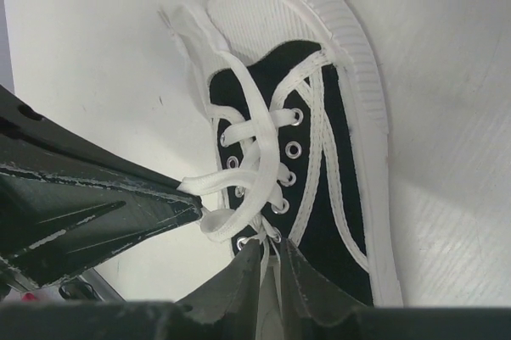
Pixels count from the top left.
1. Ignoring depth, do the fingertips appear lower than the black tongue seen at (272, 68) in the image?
Yep.
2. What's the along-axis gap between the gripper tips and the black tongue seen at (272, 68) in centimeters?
7.8 cm.
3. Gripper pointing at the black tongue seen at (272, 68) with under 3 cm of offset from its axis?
Nope.
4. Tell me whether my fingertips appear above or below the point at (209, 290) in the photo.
Above.
